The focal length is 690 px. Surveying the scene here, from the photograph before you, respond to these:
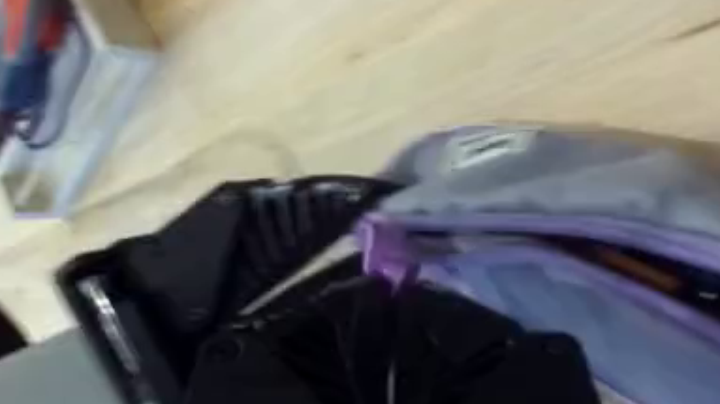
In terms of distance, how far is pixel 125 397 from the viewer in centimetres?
25.1

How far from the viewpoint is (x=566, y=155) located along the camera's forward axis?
0.238 metres

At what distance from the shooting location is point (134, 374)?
0.251 metres

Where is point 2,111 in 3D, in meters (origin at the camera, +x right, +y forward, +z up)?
(-0.262, 0.521, 0.066)

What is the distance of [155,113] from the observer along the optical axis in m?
0.488

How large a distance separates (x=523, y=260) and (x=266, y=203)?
9.8 centimetres

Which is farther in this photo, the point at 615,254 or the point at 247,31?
the point at 247,31

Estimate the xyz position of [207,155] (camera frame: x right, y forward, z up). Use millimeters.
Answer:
(-98, 452, 30)

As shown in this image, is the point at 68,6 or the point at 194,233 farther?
the point at 68,6

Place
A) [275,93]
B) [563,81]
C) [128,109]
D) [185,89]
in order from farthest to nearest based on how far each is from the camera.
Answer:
[128,109] > [185,89] > [275,93] > [563,81]

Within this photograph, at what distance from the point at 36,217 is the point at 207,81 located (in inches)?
8.35

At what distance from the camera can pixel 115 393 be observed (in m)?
0.253

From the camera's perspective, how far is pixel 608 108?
11.22 inches

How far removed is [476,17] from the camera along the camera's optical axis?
1.066ft

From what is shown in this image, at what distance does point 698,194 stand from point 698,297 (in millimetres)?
29

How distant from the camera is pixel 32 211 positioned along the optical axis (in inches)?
21.72

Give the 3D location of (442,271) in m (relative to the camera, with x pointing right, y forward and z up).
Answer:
(0.027, 0.220, -0.023)

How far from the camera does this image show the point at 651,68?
0.899 ft

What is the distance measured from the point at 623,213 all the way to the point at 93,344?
191mm

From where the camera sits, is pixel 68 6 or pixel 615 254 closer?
pixel 615 254

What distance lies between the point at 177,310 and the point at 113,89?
282mm

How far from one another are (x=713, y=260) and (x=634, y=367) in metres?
0.066

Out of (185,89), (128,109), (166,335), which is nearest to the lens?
(166,335)
